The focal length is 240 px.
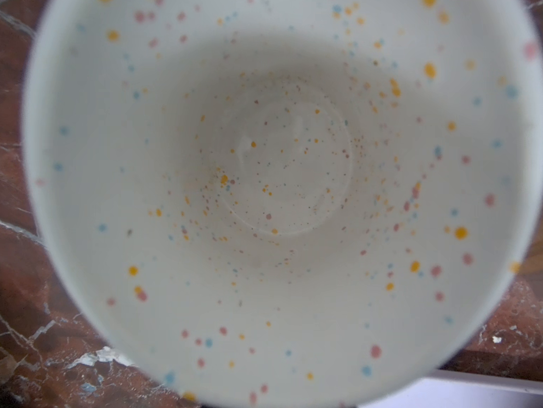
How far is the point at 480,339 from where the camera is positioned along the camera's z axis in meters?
0.16

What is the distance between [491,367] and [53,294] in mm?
307

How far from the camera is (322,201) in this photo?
129 millimetres

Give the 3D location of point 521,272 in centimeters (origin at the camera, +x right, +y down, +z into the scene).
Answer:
(16.1, 4.1, 14.8)

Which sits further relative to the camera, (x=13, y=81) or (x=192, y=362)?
(x=13, y=81)

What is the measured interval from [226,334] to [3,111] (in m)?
0.18

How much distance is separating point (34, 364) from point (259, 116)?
233mm

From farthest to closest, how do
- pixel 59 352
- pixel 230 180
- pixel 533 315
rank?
pixel 59 352 > pixel 533 315 > pixel 230 180

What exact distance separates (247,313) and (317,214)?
2.84 inches

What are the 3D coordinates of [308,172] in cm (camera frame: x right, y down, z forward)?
(2.0, -1.6, 12.7)

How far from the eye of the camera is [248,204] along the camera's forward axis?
13.1 cm

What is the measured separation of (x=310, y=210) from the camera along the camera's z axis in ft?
0.43

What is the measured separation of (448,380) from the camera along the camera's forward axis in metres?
0.16

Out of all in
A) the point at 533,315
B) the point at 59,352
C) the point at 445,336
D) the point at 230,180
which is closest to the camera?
the point at 445,336

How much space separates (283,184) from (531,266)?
168mm

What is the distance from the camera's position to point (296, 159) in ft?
0.41

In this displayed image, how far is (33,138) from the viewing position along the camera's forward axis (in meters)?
0.04

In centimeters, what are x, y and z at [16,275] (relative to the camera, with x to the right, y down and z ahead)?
(-17.0, 4.4, 16.3)

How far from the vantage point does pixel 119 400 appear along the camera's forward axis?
18.3cm

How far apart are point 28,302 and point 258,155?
186mm

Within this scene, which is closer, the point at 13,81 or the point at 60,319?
the point at 13,81

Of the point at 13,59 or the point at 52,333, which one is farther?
the point at 52,333

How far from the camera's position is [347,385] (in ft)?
0.17
